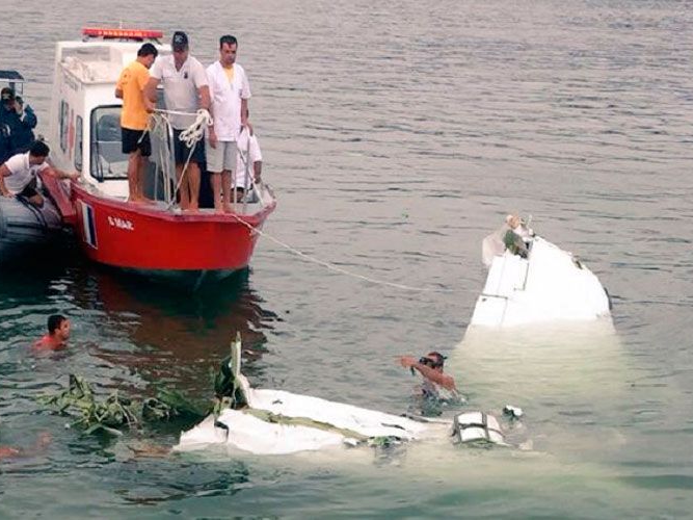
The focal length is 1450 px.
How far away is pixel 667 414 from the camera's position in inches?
600

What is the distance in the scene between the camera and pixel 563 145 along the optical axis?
31120 millimetres

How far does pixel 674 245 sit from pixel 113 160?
8960mm

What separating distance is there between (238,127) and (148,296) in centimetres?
260

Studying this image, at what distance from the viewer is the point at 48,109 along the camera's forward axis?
103 ft

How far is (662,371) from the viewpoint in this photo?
16590 millimetres

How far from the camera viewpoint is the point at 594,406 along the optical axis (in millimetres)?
15318

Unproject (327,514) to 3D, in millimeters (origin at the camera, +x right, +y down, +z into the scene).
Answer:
(-162, 2199, 12563)

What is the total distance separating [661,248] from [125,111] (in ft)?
29.5

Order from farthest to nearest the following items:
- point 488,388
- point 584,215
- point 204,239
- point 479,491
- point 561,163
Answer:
1. point 561,163
2. point 584,215
3. point 204,239
4. point 488,388
5. point 479,491

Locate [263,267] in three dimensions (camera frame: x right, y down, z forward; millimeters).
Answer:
(-1198, 112, 20923)

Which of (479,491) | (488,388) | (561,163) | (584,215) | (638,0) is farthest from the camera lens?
(638,0)

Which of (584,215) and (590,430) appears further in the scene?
(584,215)

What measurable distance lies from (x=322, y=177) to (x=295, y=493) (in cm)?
1460

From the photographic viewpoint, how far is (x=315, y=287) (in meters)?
20.0

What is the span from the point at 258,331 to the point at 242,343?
0.61 meters

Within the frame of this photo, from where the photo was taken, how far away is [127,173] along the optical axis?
19.8 meters

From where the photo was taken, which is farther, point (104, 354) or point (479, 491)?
point (104, 354)

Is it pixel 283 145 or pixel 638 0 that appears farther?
pixel 638 0

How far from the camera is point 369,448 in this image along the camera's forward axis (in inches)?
526

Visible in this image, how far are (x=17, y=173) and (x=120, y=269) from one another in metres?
1.96

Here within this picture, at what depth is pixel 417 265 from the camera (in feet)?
69.8

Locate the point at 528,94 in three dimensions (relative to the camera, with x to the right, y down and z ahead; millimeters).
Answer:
(4769, -4346, 38057)
